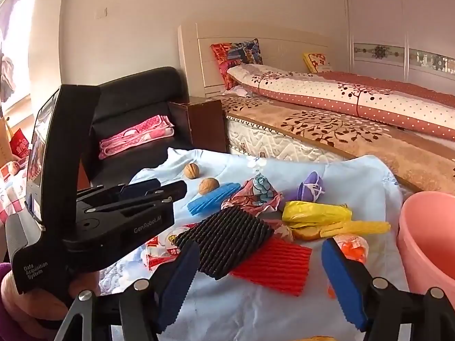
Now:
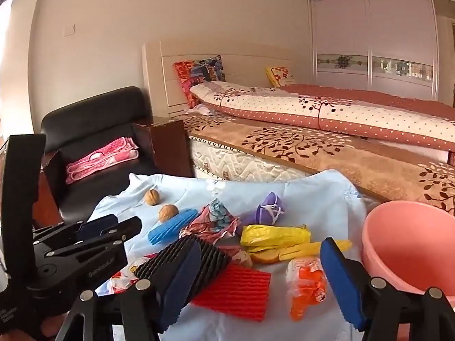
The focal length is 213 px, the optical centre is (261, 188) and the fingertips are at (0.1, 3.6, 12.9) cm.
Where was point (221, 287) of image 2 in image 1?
[261, 260]
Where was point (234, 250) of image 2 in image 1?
[277, 224]
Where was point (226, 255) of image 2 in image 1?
[270, 228]
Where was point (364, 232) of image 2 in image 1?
[402, 218]
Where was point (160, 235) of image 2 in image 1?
[201, 206]
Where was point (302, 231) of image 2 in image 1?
[344, 209]
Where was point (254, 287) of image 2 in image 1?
[295, 261]
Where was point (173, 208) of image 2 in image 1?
[214, 182]
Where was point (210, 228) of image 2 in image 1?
[252, 202]
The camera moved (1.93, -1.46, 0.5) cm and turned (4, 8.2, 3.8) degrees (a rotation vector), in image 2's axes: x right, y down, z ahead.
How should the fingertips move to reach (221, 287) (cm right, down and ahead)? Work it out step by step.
Match in image 1: (261, 260)
Lens distortion: too large to triangulate
Depth by eye ~ 21.0 cm
Right of the camera ~ -4.4 cm
Down from the camera ~ 10.8 cm
From the fingertips = (right, down, depth) - fingertips = (-4.4, 10.8, 21.0) - (0.1, 3.6, 12.9) = (-4.5, 7.2, 8.1) cm
Between the fingers? no
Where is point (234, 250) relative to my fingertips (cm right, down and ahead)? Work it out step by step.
Match in image 1: (277, 224)
Lens distortion: too large to triangulate
Depth by eye ~ 26.5 cm
Right of the camera ~ -3.5 cm
Down from the camera ~ 8.1 cm
From the fingertips = (right, down, depth) - fingertips = (-3.5, 8.1, 26.5) - (0.1, 3.6, 12.9) = (-3.6, 4.5, 13.6) cm
Between the fingers? no
